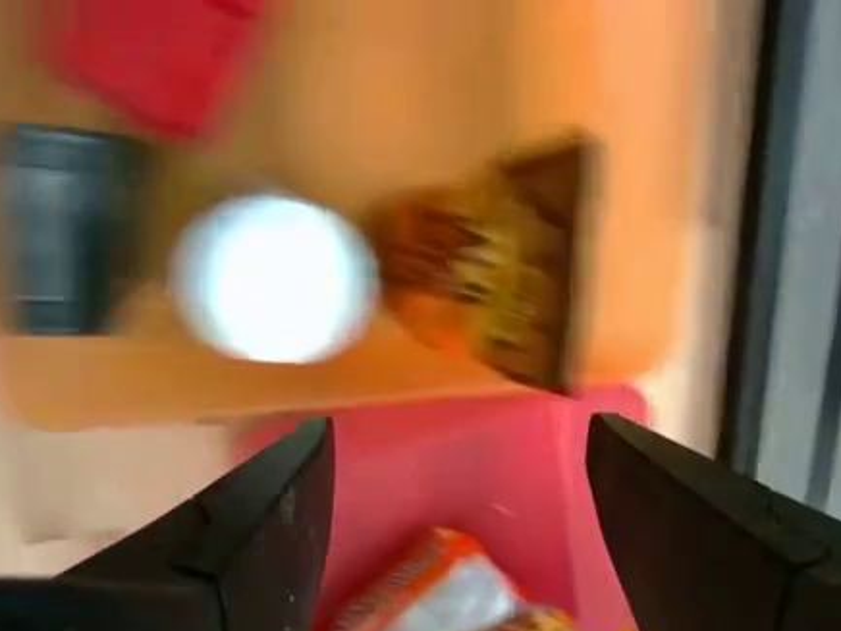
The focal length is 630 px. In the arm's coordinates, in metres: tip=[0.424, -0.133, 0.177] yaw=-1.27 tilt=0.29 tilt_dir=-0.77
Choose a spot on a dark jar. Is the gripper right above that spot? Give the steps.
Dark jar: at (60, 228)
Spot straight below the gripper: (336, 296)
Gap right in the picture ≈ -0.087 m
Gap up in the picture ≈ 0.034 m
Picture right, in the arm's axes = (cos(yaw), sin(yaw)) = (cos(-1.27), sin(-1.27)) = (0.296, -0.955)
Picture up, in the arm's axes = (-sin(yaw), cos(yaw)) = (0.955, 0.296)
Move = gap right × picture right + gap up × picture up = -0.087 × (0.296, -0.955) + 0.034 × (0.955, 0.296) = (0.007, 0.093) m
Target = tip + move = (0.424, -0.133) + (0.007, 0.093) = (0.431, -0.040) m
Distance to move = √(0.007² + 0.093²) = 0.093 m
Lined up (within 0.02 m)? 0.093 ≥ 0.02, so no
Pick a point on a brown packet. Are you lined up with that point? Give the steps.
Brown packet: at (494, 280)
Spot straight below the gripper: (336, 296)
Gap right in the picture ≈ 0.043 m
Gap up in the picture ≈ 0.016 m
Picture right, in the arm's axes = (cos(yaw), sin(yaw)) = (cos(-1.27), sin(-1.27)) = (0.296, -0.955)
Picture up, in the arm's axes = (-sin(yaw), cos(yaw)) = (0.955, 0.296)
Move = gap right × picture right + gap up × picture up = 0.043 × (0.296, -0.955) + 0.016 × (0.955, 0.296) = (0.028, -0.036) m
Target = tip + move = (0.424, -0.133) + (0.028, -0.036) = (0.452, -0.169) m
Distance to move = √(0.028² + (-0.036)²) = 0.046 m
Lined up (within 0.02 m)? 0.046 ≥ 0.02, so no
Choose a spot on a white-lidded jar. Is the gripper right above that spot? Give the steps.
White-lidded jar: at (274, 276)
Spot straight below the gripper: (336, 296)
Gap right in the picture ≈ -0.031 m
Gap up in the picture ≈ 0.022 m
Picture right, in the arm's axes = (cos(yaw), sin(yaw)) = (cos(-1.27), sin(-1.27)) = (0.296, -0.955)
Picture up, in the arm's axes = (-sin(yaw), cos(yaw)) = (0.955, 0.296)
Move = gap right × picture right + gap up × picture up = -0.031 × (0.296, -0.955) + 0.022 × (0.955, 0.296) = (0.012, 0.036) m
Target = tip + move = (0.424, -0.133) + (0.012, 0.036) = (0.436, -0.097) m
Distance to move = √(0.012² + 0.036²) = 0.038 m
Lined up (within 0.02 m)? 0.038 ≥ 0.02, so no
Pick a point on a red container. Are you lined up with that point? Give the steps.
Red container: at (147, 56)
Spot straight below the gripper: (336, 296)
Gap right in the picture ≈ -0.060 m
Gap up in the picture ≈ 0.079 m
Picture right, in the arm's axes = (cos(yaw), sin(yaw)) = (cos(-1.27), sin(-1.27)) = (0.296, -0.955)
Picture up, in the arm's axes = (-sin(yaw), cos(yaw)) = (0.955, 0.296)
Move = gap right × picture right + gap up × picture up = -0.060 × (0.296, -0.955) + 0.079 × (0.955, 0.296) = (0.058, 0.081) m
Target = tip + move = (0.424, -0.133) + (0.058, 0.081) = (0.482, -0.052) m
Distance to move = √(0.058² + 0.081²) = 0.100 m
Lined up (within 0.02 m)? 0.100 ≥ 0.02, so no
